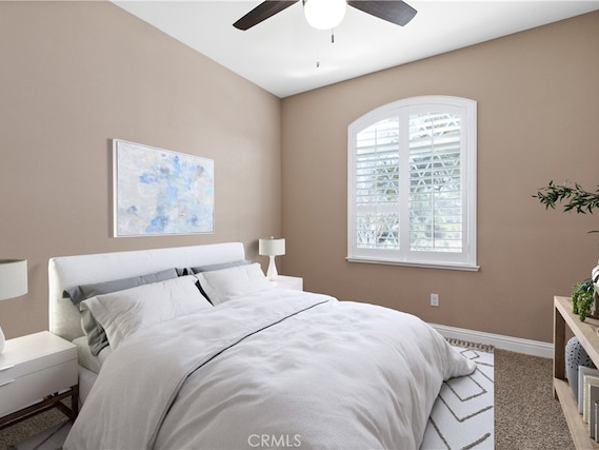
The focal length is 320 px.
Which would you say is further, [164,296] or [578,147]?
[578,147]

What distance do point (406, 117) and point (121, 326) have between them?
10.7 feet

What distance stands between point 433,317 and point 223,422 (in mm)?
2809

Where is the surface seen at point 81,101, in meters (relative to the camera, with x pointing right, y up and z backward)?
(-1.61, 0.91, -2.37)

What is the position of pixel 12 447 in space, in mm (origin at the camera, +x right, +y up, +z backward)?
(-1589, -1229, -1771)

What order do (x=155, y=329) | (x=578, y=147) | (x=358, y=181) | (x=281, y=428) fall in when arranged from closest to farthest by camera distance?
(x=281, y=428)
(x=155, y=329)
(x=578, y=147)
(x=358, y=181)

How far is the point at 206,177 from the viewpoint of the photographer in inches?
131

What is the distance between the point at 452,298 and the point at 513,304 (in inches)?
20.7

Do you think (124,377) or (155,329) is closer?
(124,377)

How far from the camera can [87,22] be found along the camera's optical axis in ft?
7.86

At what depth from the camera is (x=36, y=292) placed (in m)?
2.17

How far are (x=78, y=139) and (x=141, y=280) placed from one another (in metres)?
1.13

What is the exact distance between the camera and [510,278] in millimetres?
3021

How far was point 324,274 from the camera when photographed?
4110 millimetres

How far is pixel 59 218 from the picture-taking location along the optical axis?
2255mm

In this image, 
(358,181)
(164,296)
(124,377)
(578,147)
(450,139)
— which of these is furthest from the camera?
(358,181)

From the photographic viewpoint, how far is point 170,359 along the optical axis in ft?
4.90

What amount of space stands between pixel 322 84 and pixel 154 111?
2.11 meters

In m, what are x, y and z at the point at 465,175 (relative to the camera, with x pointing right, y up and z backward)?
(1.65, 0.49, -3.19)

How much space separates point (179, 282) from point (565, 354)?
2.65 meters

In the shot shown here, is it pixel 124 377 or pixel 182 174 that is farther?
pixel 182 174

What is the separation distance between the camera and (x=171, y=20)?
2776mm

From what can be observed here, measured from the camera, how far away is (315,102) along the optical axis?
417cm
